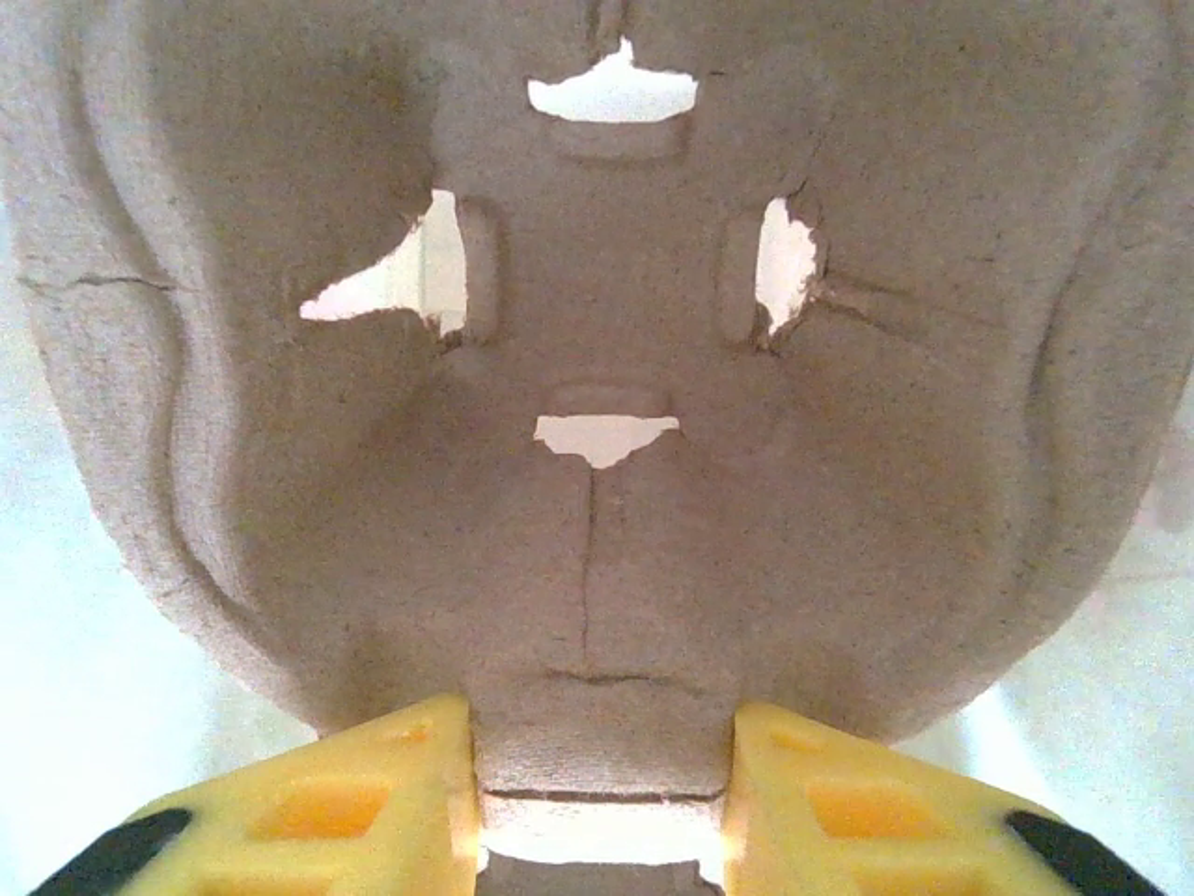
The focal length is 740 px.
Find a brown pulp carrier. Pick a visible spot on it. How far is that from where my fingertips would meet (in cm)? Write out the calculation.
Where the fingertips would meet: at (601, 737), depth ≈ 9.3 cm
Brown pulp carrier: at (597, 374), depth ≈ 10.2 cm
Forward = object depth − fingertip depth = 10.2 − 9.3 = 0.9 cm
Right of the fingertips ≈ 0.0 cm
Down from the fingertips ≈ -4.7 cm
Distance = √(forward² + right² + down²) = √(0.9² + 0.0² + (-4.7)²) = 4.8 cm
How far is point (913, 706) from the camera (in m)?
0.084
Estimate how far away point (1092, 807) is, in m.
0.311
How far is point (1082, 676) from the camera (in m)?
0.296
